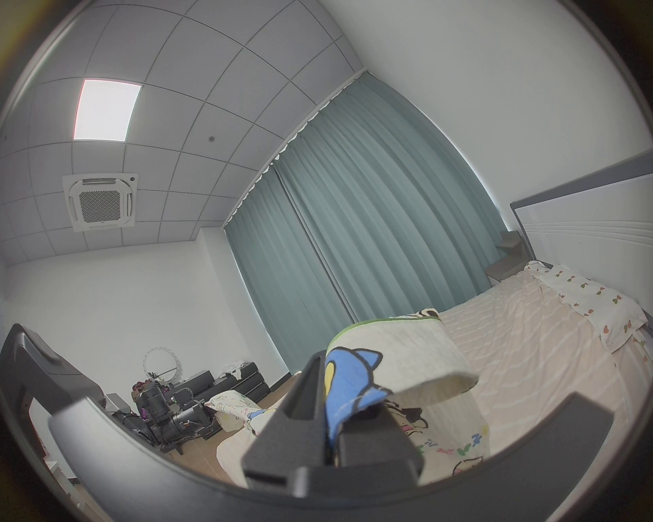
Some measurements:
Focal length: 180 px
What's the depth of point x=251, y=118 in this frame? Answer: 1.48 metres
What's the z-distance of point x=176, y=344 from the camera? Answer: 1.86 metres
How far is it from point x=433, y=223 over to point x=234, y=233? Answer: 2.97 metres
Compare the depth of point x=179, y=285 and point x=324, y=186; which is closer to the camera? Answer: point x=324, y=186
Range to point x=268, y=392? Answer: 2.17 metres
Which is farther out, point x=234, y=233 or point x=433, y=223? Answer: point x=234, y=233
